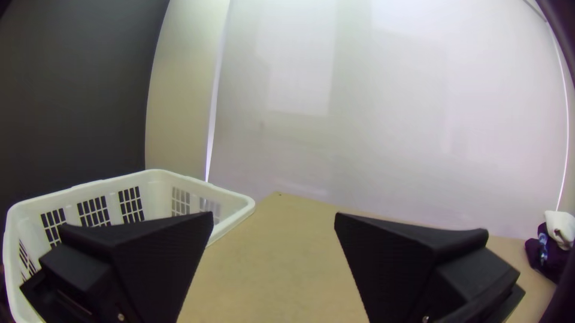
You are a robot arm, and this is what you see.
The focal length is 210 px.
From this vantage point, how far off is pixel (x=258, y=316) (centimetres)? About 17 centimetres
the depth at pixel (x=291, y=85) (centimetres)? About 67 centimetres
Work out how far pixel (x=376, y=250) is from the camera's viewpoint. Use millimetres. About 68 millimetres
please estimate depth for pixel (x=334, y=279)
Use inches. About 9 inches
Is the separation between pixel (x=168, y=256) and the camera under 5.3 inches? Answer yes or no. Yes
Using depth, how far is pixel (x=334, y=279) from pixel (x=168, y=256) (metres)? About 0.23 metres
